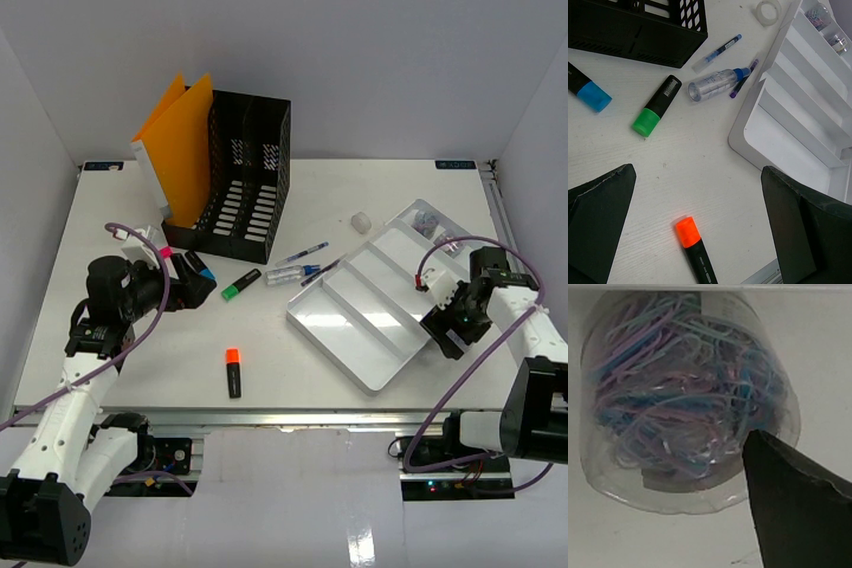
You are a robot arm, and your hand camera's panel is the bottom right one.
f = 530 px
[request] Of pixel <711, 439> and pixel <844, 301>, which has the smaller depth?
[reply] pixel <711, 439>
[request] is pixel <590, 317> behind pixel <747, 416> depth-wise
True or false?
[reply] true
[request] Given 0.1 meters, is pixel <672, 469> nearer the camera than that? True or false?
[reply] false
